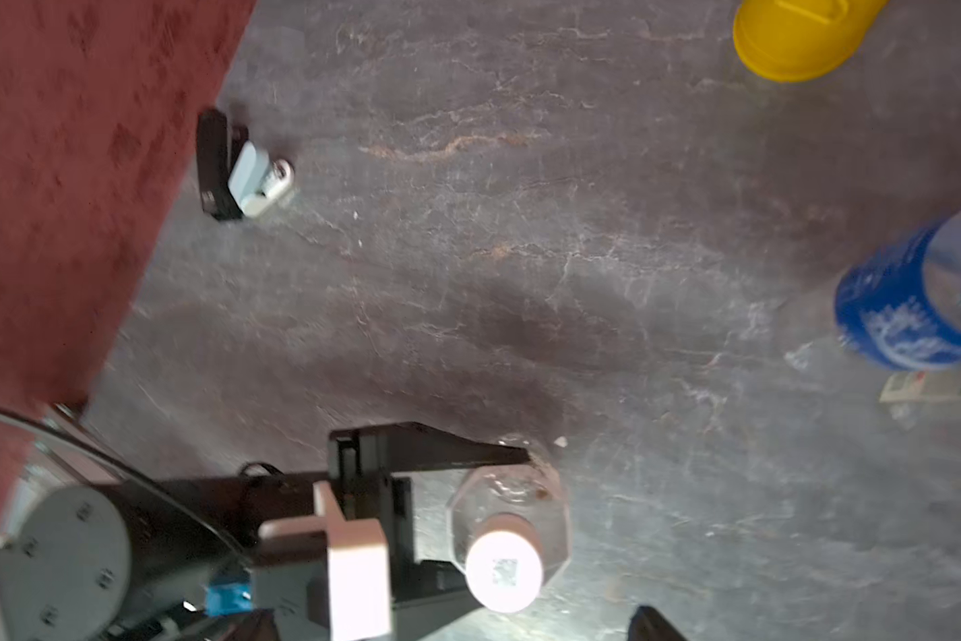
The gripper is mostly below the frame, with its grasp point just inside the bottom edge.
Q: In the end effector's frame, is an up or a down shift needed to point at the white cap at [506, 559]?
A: down
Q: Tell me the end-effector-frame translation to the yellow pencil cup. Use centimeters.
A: 24.4 cm right; 15.2 cm up; 32.3 cm forward
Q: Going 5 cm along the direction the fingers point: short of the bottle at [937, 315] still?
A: yes
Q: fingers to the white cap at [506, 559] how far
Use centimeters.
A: ~8.2 cm
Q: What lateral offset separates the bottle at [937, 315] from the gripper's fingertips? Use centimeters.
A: 20.7 cm right
